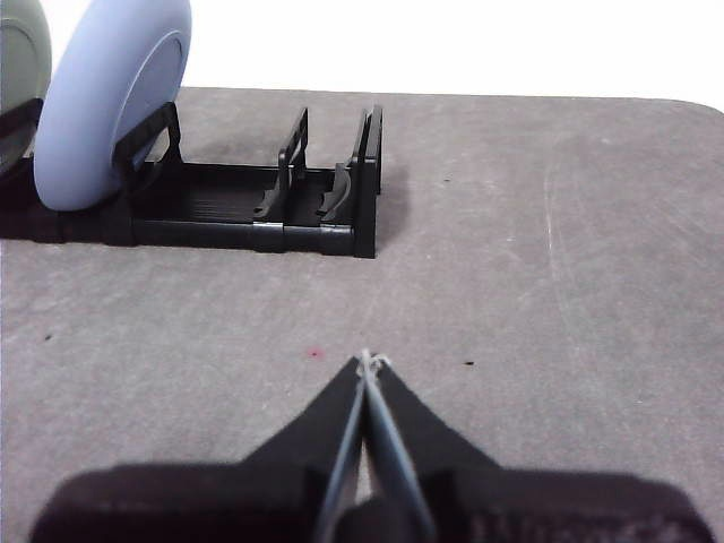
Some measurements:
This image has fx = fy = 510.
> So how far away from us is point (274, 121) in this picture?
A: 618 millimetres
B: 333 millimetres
A: 618 millimetres
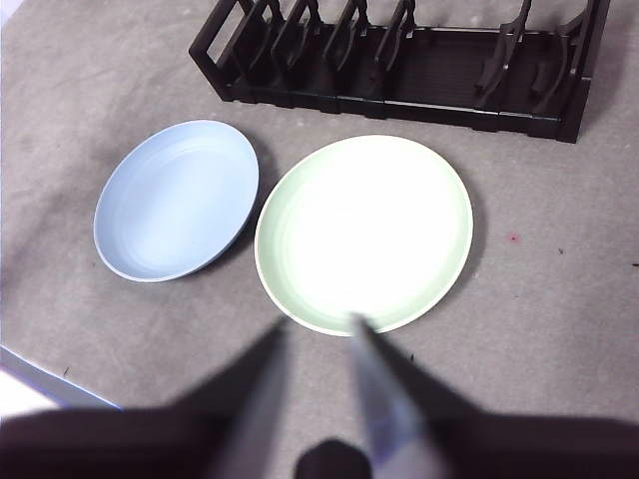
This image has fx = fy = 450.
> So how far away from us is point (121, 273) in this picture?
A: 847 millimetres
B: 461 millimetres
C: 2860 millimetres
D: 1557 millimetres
B: 461 millimetres
